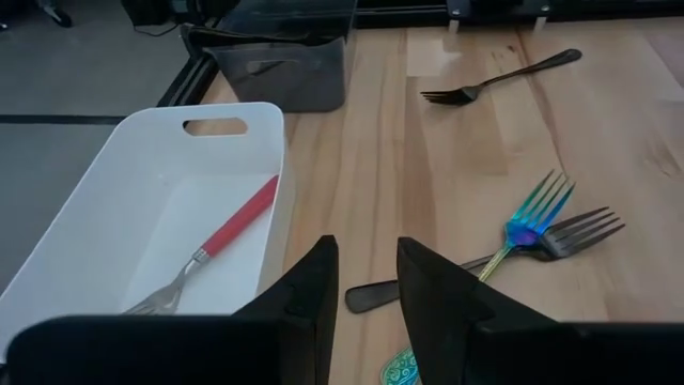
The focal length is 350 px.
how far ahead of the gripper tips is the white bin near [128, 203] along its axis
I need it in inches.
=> 7 in.
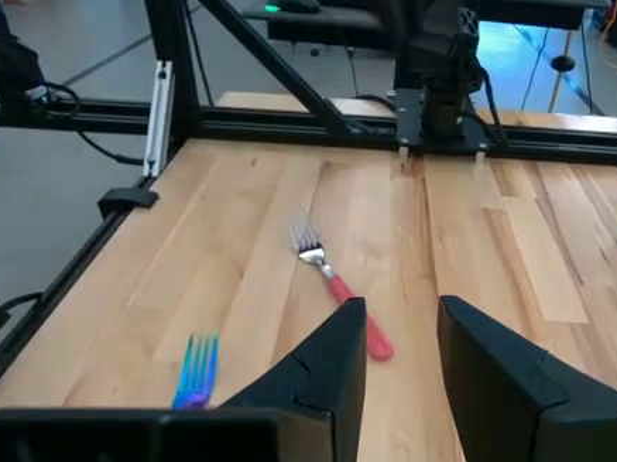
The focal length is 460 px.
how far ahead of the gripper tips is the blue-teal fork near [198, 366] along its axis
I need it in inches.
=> 8 in.
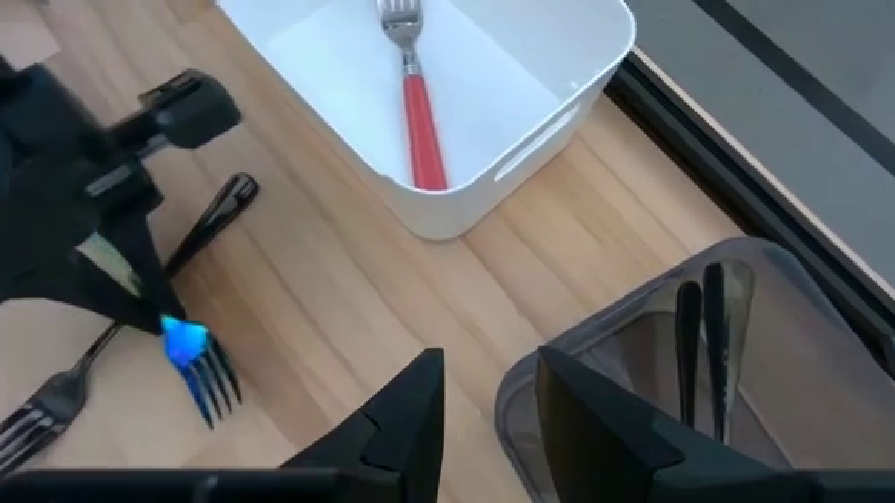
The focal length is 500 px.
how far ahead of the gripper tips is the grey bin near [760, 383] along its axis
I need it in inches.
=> 5 in.
